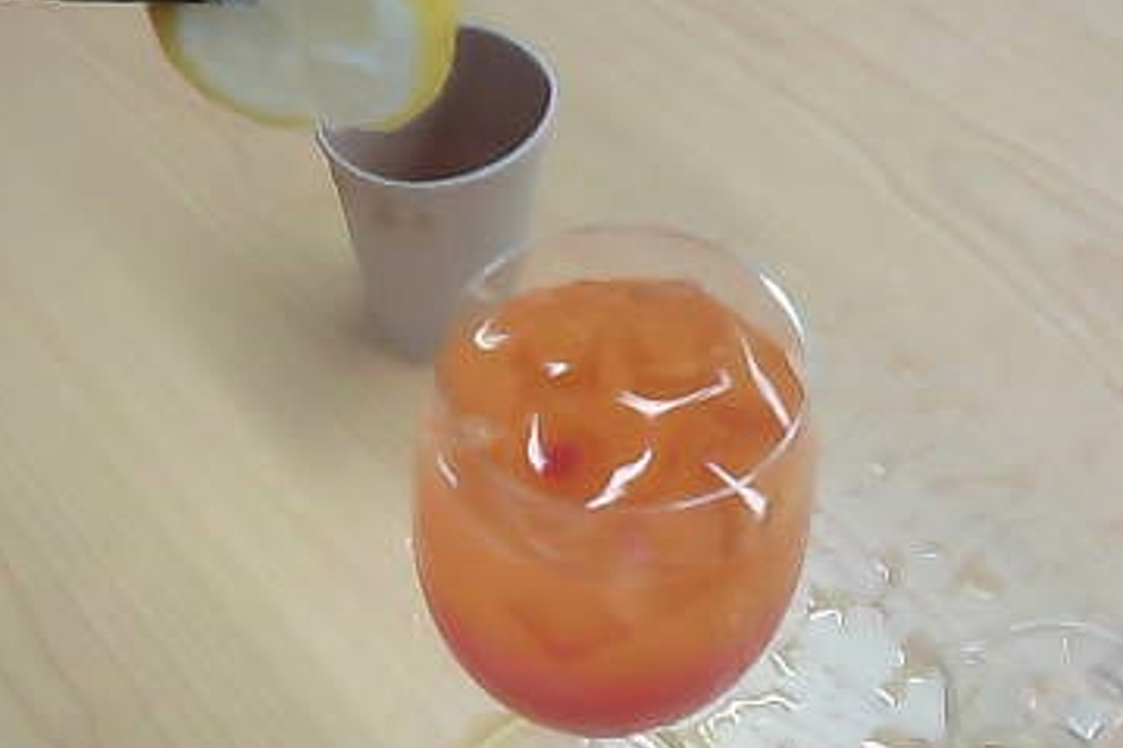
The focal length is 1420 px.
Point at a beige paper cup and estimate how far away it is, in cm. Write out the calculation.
Position in the image: (436, 189)
Opposite edges: (359, 265), (532, 51)
Size in pixels = sqrt((532 - 359)**2 + (265 - 51)**2) = 275 px
Actual size ~ 8.6 cm
Depth = focal length * actual size / size in pixels = 1420 * 8.6 / 275 = 44.4 cm
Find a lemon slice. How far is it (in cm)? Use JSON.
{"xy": [333, 32], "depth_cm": 20.2}
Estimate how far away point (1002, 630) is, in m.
0.435
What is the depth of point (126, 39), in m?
0.609
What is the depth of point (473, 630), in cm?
26.7
